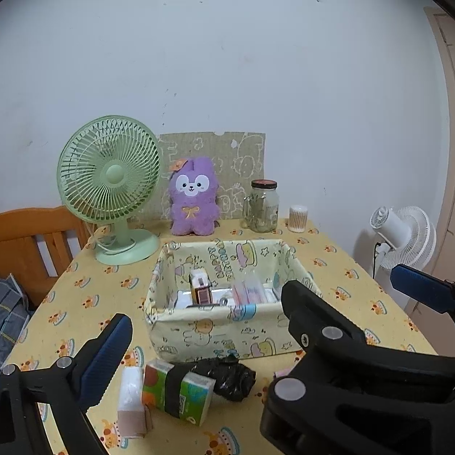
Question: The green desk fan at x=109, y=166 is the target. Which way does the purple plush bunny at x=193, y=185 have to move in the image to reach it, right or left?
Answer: left

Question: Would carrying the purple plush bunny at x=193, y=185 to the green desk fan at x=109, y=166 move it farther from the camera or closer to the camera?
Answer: closer

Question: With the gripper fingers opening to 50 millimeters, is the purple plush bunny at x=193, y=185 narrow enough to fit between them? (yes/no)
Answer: no

